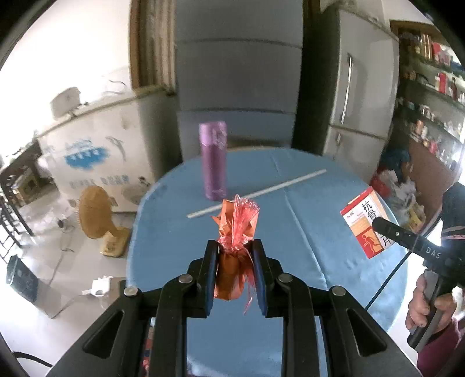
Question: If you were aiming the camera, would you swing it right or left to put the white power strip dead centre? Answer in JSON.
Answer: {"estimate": "left"}

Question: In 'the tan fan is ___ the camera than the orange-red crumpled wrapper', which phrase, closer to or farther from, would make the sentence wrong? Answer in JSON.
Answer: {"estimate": "closer to"}

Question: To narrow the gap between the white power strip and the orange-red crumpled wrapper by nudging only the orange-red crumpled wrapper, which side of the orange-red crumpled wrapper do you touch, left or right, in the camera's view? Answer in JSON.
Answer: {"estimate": "right"}

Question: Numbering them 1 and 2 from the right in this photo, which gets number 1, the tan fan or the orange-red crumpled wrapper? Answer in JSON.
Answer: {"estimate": "the orange-red crumpled wrapper"}

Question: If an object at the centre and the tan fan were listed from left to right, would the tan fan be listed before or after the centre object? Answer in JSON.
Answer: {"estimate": "before"}

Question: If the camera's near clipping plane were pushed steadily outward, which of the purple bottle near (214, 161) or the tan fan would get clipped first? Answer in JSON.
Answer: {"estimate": "the purple bottle"}

